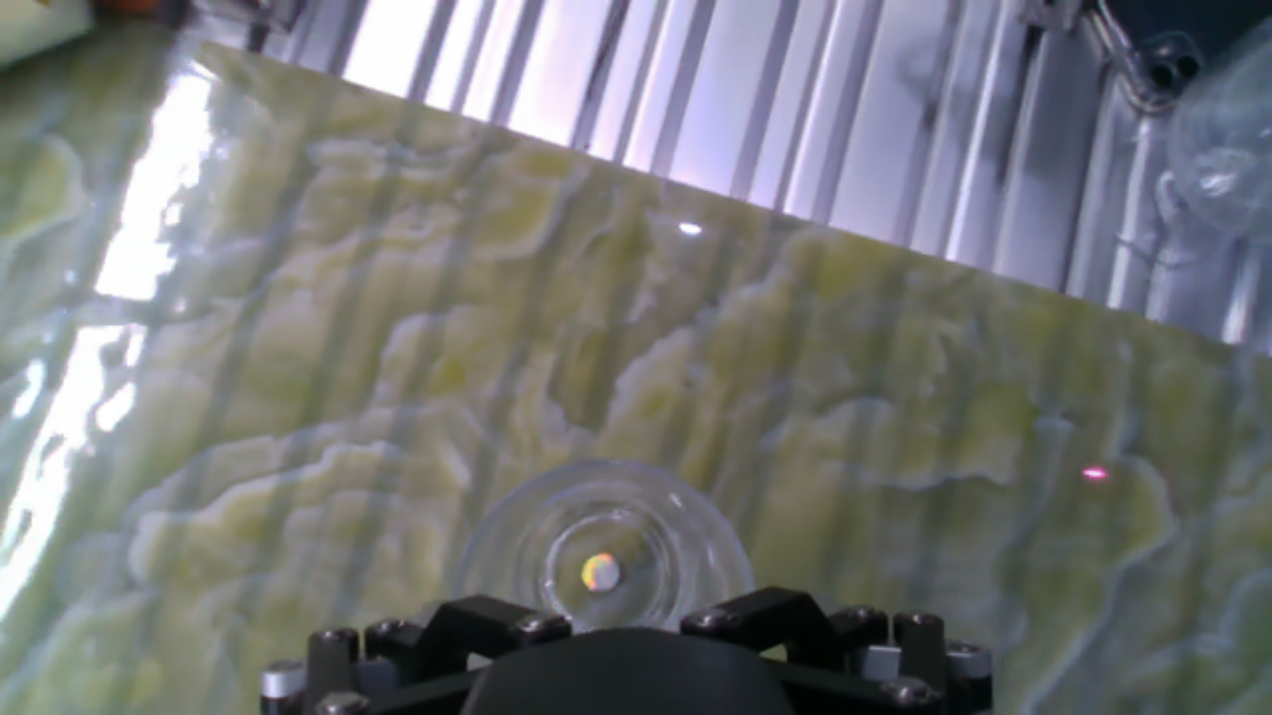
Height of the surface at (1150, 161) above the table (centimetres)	0.0
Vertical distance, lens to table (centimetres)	40.5
